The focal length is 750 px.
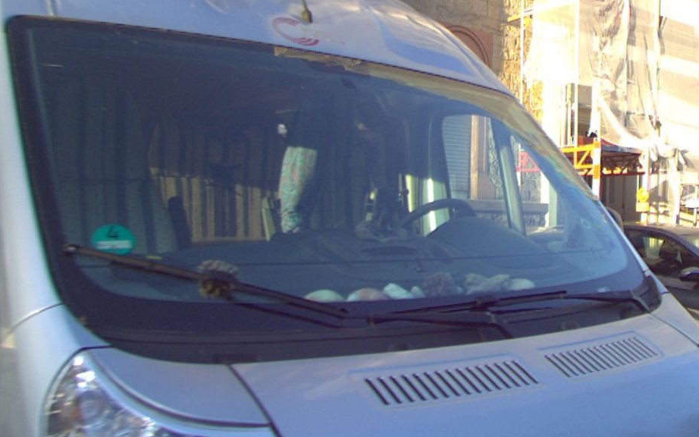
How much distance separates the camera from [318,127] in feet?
10.2

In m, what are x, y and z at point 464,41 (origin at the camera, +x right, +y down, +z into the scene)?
(0.46, -0.67, 2.95)

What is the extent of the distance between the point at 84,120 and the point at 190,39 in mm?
914

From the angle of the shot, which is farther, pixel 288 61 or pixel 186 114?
pixel 186 114

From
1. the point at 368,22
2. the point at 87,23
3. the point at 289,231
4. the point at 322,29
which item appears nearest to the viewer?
the point at 289,231

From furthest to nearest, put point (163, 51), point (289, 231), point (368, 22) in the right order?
point (368, 22) > point (163, 51) > point (289, 231)

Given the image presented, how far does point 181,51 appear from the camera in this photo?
214 cm

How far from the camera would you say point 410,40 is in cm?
261

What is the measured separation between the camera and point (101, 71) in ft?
8.76

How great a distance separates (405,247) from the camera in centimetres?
204

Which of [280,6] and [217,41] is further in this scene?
[280,6]

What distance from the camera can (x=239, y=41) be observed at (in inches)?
85.6

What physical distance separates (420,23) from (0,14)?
1.42 metres

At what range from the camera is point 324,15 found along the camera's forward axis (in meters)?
2.50

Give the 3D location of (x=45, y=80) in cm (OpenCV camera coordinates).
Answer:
(-71, -31, 190)

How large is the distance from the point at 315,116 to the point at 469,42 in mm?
699

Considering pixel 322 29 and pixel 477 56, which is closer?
pixel 322 29

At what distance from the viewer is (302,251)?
69.0 inches

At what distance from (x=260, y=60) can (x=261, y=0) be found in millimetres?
304

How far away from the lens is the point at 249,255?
1642 millimetres

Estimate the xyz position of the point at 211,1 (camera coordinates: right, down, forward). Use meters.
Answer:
(-0.38, -0.59, 2.24)

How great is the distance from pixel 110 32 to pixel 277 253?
798mm

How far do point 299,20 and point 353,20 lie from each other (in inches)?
9.2
